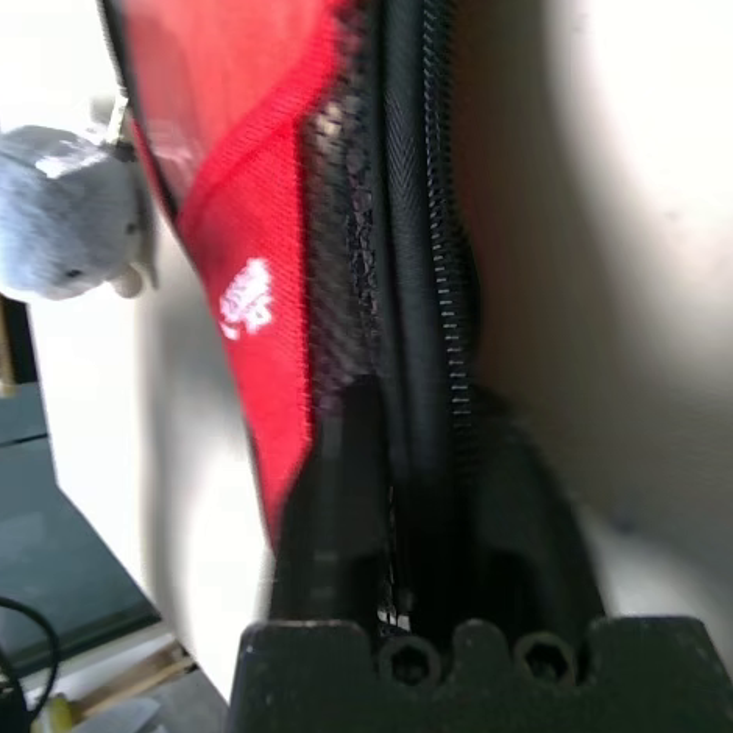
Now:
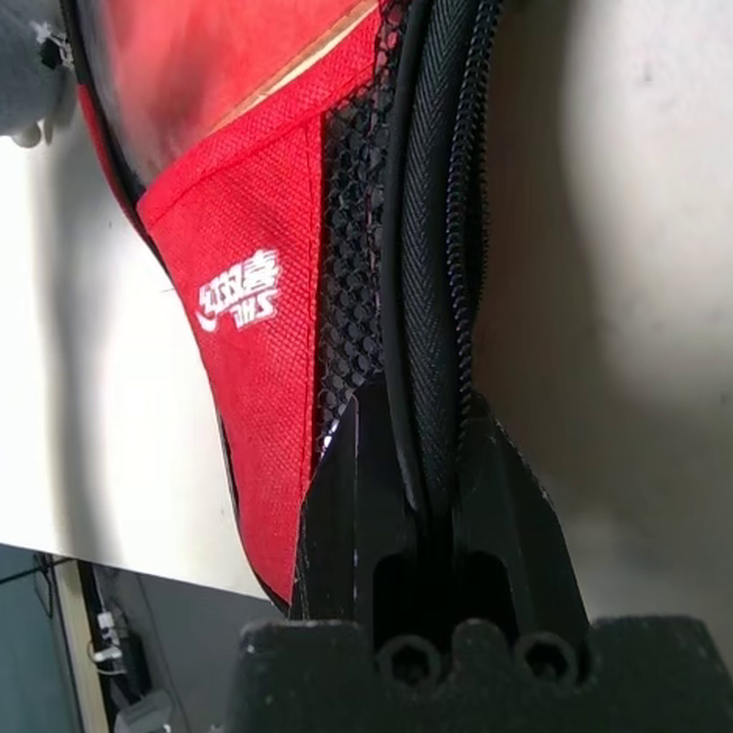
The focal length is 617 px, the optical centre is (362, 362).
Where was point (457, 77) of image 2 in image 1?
moved
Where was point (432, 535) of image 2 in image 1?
on the gripper
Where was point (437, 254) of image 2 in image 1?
moved
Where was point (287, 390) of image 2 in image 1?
moved
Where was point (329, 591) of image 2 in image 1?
on the gripper
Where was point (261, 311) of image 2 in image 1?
moved
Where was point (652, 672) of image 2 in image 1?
on the gripper
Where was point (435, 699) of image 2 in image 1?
on the gripper
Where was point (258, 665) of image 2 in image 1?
on the gripper
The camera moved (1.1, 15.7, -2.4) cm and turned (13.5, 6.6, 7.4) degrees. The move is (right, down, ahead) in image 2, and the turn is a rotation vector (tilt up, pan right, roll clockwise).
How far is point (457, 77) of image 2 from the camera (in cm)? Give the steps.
Same point in image 1: it moved, so can't triangulate
Estimated depth ≈ 10.0 cm
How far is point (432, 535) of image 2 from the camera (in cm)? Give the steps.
Same point in image 1: it moves with the camera, so can't triangulate
Estimated depth ≈ 9.5 cm
